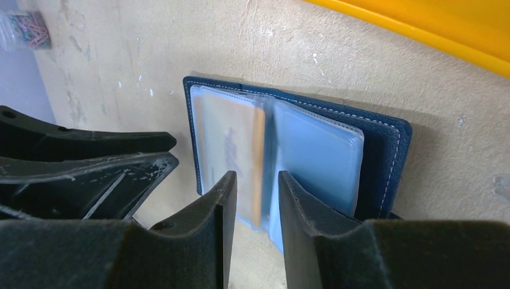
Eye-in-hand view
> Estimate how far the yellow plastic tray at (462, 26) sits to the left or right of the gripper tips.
2.7 inches right
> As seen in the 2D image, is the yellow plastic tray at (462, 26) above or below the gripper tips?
above
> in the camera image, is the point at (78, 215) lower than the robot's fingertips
yes
